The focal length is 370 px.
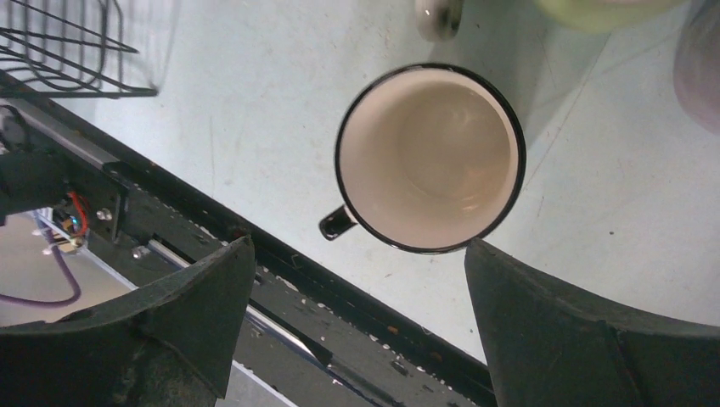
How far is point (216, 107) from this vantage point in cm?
32.2

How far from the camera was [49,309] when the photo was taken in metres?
0.46

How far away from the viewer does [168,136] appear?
351 millimetres

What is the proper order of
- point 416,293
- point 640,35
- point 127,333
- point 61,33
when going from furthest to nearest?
point 61,33
point 416,293
point 640,35
point 127,333

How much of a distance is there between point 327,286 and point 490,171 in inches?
6.77

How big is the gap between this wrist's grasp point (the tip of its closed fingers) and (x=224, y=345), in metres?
0.06

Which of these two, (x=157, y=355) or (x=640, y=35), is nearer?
(x=157, y=355)

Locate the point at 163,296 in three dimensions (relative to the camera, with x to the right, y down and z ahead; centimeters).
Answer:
(-4.8, 2.2, 8.7)

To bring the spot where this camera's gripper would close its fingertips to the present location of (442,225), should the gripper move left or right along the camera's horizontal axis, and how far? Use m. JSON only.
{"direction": "right", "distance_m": 0.042}

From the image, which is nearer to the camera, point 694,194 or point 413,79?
point 413,79

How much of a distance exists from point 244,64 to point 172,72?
0.08 m

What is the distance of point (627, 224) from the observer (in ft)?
0.74

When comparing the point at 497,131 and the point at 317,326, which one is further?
the point at 317,326

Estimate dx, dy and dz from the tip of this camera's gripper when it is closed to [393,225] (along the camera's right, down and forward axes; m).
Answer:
(0.017, -0.006, 0.040)

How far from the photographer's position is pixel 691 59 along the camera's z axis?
198 mm

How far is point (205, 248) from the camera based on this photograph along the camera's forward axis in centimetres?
36.3

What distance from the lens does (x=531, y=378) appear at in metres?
0.09

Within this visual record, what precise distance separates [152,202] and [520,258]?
35.1cm

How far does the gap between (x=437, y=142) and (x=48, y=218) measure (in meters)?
0.49

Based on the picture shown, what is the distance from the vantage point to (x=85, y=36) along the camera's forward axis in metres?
0.36

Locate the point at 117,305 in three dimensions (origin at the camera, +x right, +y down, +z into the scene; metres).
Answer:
(-0.056, 0.023, 0.083)

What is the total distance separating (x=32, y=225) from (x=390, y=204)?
514mm

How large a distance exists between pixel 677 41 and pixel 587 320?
0.21m

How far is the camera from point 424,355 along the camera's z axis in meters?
0.31

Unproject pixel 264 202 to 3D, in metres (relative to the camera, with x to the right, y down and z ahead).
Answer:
(-0.088, -0.001, 0.327)

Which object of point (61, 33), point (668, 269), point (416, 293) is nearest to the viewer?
point (668, 269)

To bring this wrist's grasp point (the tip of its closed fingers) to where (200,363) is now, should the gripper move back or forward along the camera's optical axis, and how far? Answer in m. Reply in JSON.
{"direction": "back", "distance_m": 0.051}
